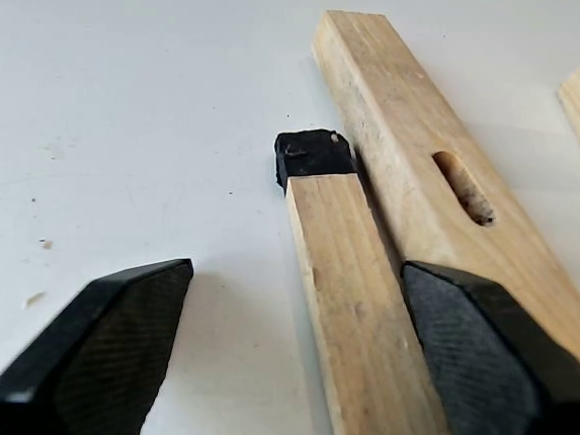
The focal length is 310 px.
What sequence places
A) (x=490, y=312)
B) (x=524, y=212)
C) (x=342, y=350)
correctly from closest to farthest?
(x=490, y=312) → (x=342, y=350) → (x=524, y=212)

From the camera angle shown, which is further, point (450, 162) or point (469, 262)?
point (450, 162)

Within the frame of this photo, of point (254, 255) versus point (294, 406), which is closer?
point (294, 406)

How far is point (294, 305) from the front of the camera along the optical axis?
0.328 feet

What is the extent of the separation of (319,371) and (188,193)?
78mm

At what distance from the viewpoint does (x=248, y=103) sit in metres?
0.147

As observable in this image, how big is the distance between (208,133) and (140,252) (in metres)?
0.059

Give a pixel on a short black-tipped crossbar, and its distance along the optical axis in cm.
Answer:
(342, 288), 8.5 cm

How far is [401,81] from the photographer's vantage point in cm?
13.5

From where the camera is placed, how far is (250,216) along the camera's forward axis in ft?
0.380

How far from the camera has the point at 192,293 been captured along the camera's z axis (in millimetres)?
97

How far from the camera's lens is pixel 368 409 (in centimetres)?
7.0

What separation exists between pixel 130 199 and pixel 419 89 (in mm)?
123

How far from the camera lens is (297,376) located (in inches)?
3.43

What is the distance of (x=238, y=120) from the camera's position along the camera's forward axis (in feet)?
0.461

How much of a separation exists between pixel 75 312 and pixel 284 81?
0.138m

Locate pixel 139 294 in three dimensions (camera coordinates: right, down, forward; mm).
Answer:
(-34, 18, 68)

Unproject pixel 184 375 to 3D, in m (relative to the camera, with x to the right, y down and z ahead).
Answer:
(-0.030, 0.044, 0.082)
